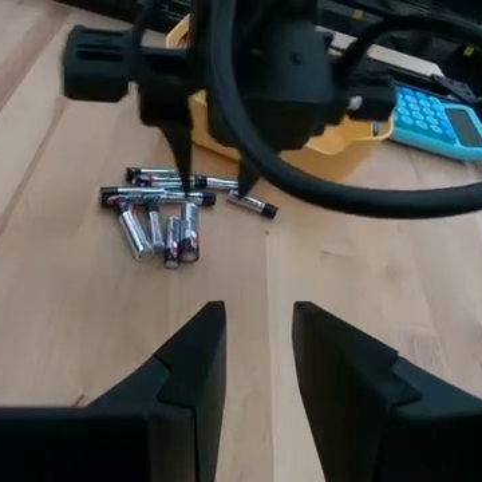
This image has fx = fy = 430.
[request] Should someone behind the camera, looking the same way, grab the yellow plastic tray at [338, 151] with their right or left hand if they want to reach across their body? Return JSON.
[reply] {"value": "left"}
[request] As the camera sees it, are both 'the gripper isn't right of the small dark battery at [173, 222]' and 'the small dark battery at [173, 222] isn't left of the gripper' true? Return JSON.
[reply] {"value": "no"}
